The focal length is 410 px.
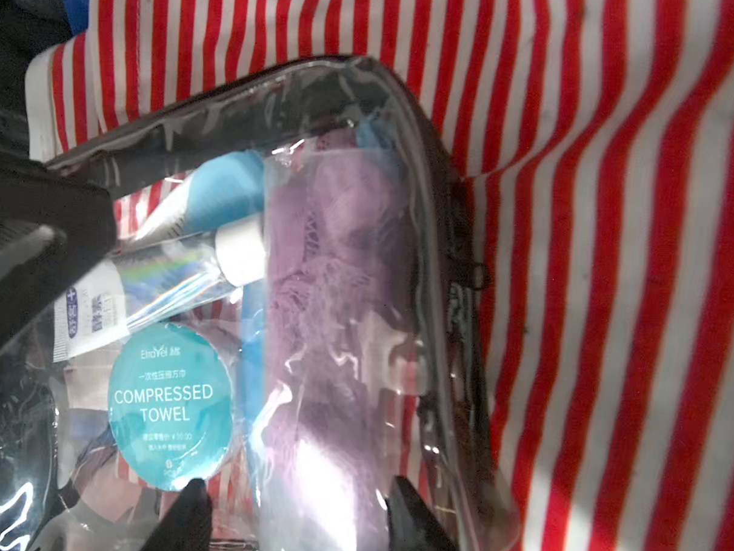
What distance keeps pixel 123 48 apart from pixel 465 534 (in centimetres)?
17.9

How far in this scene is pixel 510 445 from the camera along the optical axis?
0.121 meters

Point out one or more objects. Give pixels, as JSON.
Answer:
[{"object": "clear plastic toiletry pouch", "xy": [359, 286]}]

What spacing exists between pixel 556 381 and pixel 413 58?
9.4 centimetres

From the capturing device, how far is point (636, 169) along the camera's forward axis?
10.0cm

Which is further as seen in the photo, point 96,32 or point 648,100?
point 96,32

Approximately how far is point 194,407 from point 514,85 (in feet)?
0.471

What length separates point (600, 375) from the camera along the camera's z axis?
0.351 feet

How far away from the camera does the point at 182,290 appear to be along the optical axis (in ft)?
0.457

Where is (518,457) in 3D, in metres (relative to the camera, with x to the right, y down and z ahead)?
(0.039, 0.046, 0.120)

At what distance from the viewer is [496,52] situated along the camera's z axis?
120mm

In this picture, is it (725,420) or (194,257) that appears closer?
(725,420)

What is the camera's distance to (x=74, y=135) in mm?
148

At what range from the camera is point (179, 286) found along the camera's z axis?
139 mm

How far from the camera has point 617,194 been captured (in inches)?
4.01

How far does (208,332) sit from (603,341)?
0.404ft

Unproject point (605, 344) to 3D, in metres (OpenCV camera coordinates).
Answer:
(0.053, 0.015, 0.106)

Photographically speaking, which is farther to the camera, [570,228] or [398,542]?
[570,228]
